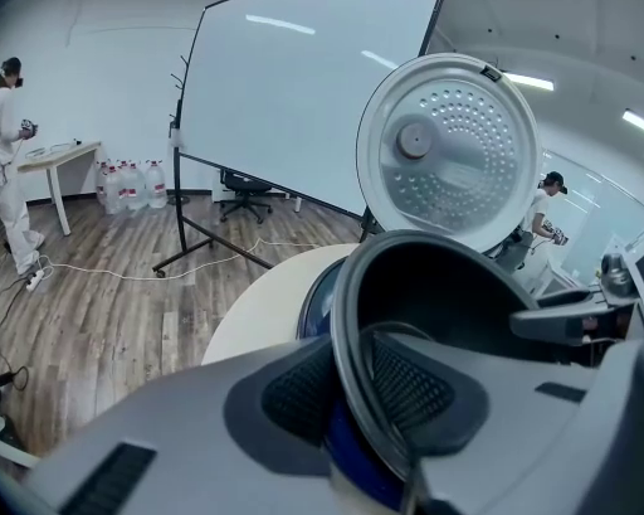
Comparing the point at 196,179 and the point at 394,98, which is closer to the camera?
the point at 394,98

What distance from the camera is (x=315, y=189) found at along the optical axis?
2.257ft

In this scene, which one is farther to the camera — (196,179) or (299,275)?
(196,179)

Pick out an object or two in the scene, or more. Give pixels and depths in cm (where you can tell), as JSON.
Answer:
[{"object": "dark-blue rice cooker", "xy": [313, 299]}, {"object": "black stand", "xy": [180, 213], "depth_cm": 113.8}]

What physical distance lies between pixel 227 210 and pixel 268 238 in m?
0.643

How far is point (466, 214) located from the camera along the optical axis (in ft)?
0.687

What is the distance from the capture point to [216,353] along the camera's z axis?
27.9 cm

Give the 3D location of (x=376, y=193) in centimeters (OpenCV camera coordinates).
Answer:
(6.6, -7.9, 21.6)

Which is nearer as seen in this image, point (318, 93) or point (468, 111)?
point (468, 111)

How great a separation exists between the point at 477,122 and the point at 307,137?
575mm

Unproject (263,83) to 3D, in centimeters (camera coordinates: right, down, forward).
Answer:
(-24.9, -65.6, 55.3)

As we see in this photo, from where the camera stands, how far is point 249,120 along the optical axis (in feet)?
2.126

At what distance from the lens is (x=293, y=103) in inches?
21.90

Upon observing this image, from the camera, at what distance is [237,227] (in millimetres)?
1925

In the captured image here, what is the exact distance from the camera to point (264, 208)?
2413 millimetres

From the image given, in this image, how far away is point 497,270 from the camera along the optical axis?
0.451ft

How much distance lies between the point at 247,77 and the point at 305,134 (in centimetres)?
38.1

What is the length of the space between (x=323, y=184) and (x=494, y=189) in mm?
561
